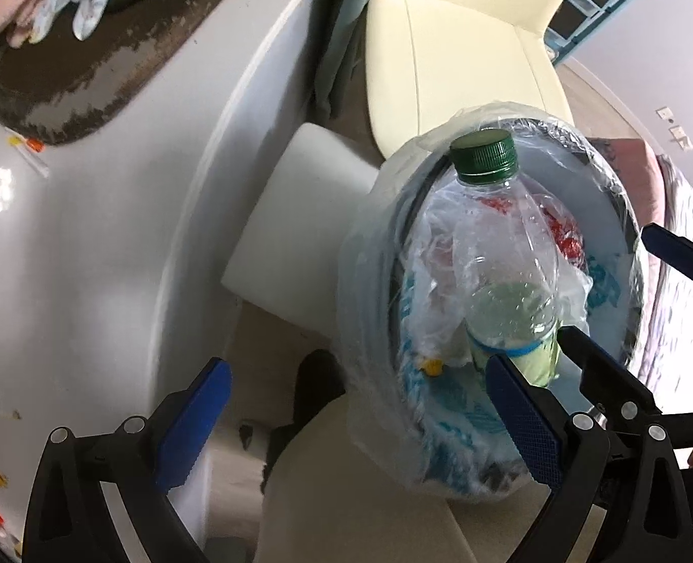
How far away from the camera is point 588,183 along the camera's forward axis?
0.582 feet

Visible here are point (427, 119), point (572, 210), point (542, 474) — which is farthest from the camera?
point (427, 119)

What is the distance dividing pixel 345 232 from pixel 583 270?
0.32m

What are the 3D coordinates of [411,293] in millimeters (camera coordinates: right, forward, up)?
(30, 143, -6)

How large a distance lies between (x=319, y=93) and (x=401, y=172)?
25.60 inches

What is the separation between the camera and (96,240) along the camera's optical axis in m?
0.20

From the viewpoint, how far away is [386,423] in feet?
0.50

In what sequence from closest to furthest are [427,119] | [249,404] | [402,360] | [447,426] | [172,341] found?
[402,360] < [447,426] < [172,341] < [427,119] < [249,404]

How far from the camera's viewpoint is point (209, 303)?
43.1 centimetres

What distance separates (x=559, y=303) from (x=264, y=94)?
0.47m

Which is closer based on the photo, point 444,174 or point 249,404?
point 444,174

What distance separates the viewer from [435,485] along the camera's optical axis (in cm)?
14.4

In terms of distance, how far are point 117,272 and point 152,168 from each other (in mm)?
92

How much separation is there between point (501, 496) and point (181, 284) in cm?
30.2

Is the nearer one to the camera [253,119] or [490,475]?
[490,475]

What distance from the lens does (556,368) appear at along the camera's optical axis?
198 mm

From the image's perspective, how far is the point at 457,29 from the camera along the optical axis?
40.4cm

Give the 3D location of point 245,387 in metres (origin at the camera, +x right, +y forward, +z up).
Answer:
(-0.284, 0.808, -0.298)

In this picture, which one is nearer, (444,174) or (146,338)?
(444,174)

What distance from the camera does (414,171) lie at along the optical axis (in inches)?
5.82

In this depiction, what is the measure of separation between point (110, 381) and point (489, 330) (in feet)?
0.99

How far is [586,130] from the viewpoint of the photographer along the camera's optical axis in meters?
1.00

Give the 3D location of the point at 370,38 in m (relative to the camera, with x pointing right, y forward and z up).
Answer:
(0.032, 0.367, 0.368)
